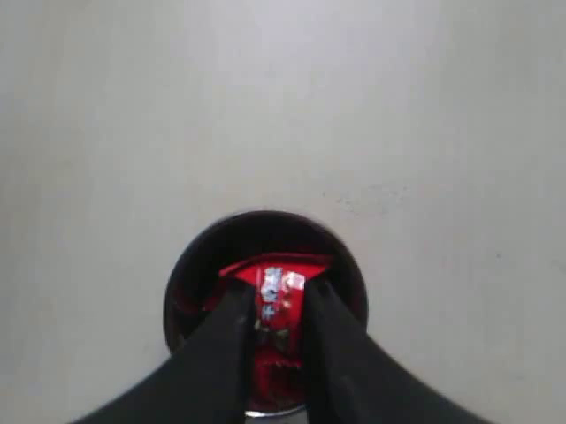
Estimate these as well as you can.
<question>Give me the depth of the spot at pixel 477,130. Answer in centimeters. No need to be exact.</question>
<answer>About 23 centimeters.</answer>
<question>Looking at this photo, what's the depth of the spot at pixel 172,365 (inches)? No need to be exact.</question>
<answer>About 3 inches.</answer>
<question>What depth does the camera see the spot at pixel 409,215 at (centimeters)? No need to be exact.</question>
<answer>About 22 centimeters.</answer>
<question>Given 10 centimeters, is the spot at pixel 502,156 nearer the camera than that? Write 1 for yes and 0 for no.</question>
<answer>0</answer>
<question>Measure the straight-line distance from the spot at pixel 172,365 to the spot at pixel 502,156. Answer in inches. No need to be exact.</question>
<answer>About 8 inches.</answer>
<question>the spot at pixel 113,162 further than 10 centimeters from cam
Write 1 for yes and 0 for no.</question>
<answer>1</answer>
